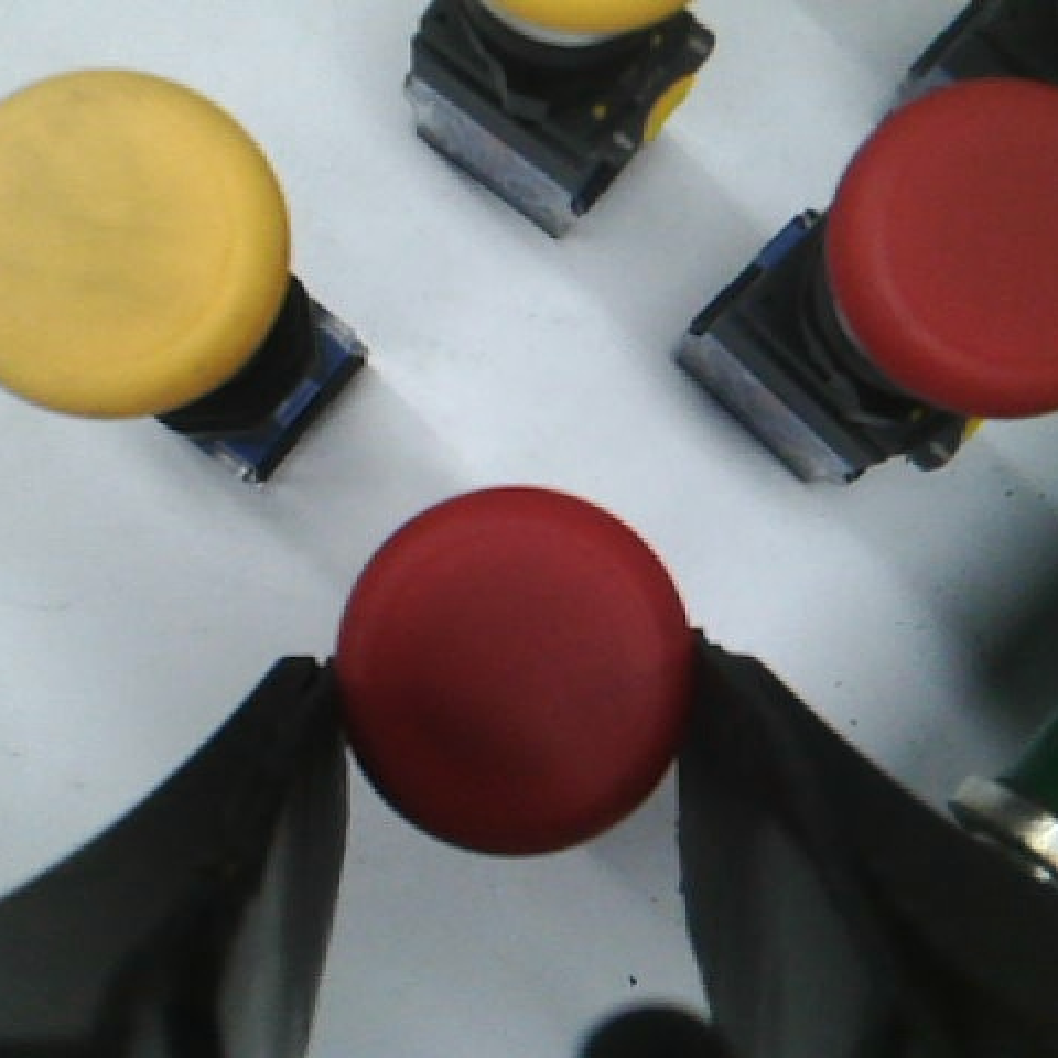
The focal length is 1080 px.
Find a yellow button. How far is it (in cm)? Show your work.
Pixel: (109, 239)
Edges: (106, 69), (106, 417)
Size in pixels = 417 − 69 = 348 px
Physical size ≈ 3.7 cm
Depth = focal length × physical size ÷ size in pixels = 1080 × 3.7 ÷ 348 = 11.5 cm
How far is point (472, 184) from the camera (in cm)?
19.5
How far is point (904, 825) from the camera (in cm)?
8.3
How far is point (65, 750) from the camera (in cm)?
18.2
